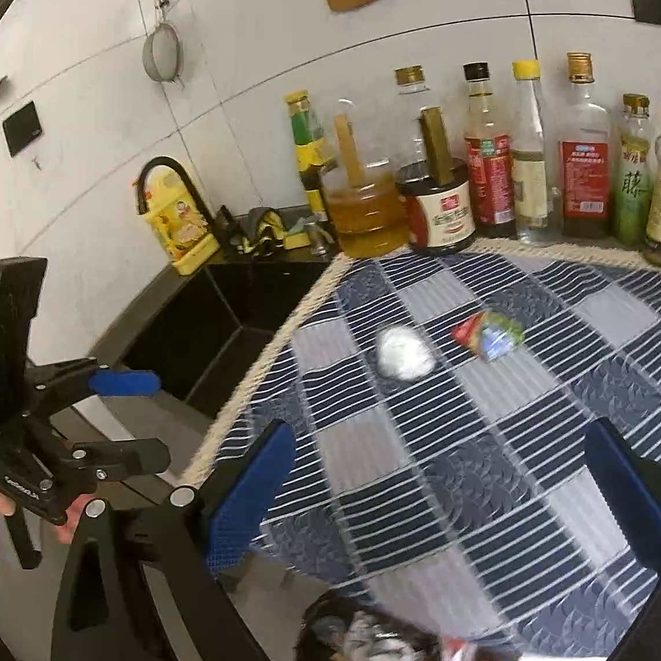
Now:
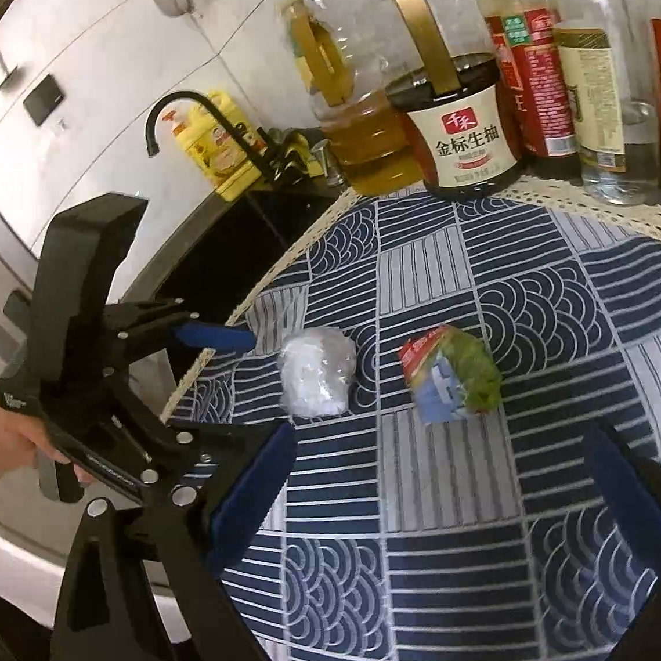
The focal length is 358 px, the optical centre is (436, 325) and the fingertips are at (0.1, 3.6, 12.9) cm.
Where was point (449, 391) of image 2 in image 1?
[500, 337]
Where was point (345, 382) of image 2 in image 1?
[432, 354]
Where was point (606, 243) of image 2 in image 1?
[542, 266]
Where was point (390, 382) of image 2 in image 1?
[451, 352]
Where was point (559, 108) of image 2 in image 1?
[504, 194]
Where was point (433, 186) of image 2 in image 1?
[422, 247]
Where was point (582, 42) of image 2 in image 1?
[529, 158]
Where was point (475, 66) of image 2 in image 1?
[457, 167]
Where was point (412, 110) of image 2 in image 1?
[421, 195]
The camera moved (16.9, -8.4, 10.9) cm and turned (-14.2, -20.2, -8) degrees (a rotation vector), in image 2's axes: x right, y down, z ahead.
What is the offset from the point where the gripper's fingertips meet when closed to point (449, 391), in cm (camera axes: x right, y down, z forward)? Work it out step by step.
Same point in image 1: (500, 337)
Lens distortion: small
With the camera's turn undone = (500, 337) rotated by (14.2, 20.2, 8) degrees = (653, 262)
Shift in x = 653 − 449 = 204 px
Pixels from centre = 653 − 436 = 217 px
Depth = (focal length × move right − pixels from centre × move ahead) / shift = (358 × 16.9 − 217 × 10.9) / 204 = (6050.2 − 2365.3) / 204 = 3684.9 / 204 = 18.1 cm
Right of the camera = (x − centre x) × depth / focal length = (449 − 436) × 18.1 / 358 = 0.7 cm
Down from the camera = (y − centre y) × depth / focal length = (391 − 325) × 18.1 / 358 = 3.3 cm
From the fingertips = (right, down, depth) − fingertips = (0.7, 3.3, 18.1) − (0.1, 3.6, 12.9) = (0.6, -0.3, 5.2) cm
If I closed now, would that point be between the fingertips? no
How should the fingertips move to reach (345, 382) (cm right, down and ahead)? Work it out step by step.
Same point in image 1: (432, 354)
Lens distortion: small
With the camera's turn undone = (432, 354) rotated by (14.2, 20.2, 8) degrees = (566, 272)
Shift in x = 566 − 345 = 221 px
Pixels from centre = 566 − 436 = 130 px
Depth = (focal length × move right − pixels from centre × move ahead) / shift = (358 × 16.9 − 130 × 10.9) / 221 = (6050.2 − 1417) / 221 = 4633.2 / 221 = 21.0 cm
Right of the camera ≈ -5.5 cm
Down from the camera ≈ 3.4 cm
From the fingertips = (right, down, depth) − fingertips = (-5.5, 3.4, 21.0) − (0.1, 3.6, 12.9) = (-5.6, -0.2, 8.1) cm
If I closed now, would that point be between the fingertips? no
